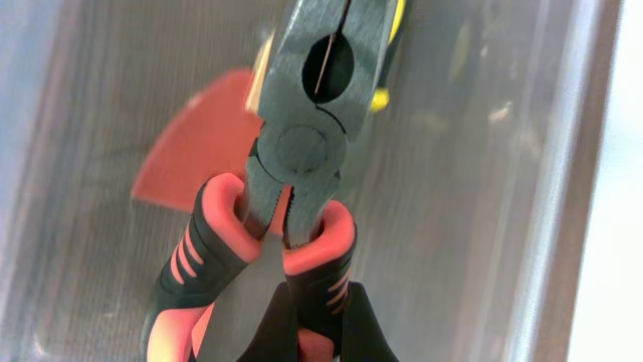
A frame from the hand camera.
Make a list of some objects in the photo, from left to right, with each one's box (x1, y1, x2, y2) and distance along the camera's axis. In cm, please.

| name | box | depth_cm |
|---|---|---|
| clear plastic bin | [0, 0, 602, 361] | 23.1 |
| red plastic scraper | [132, 69, 262, 211] | 14.8 |

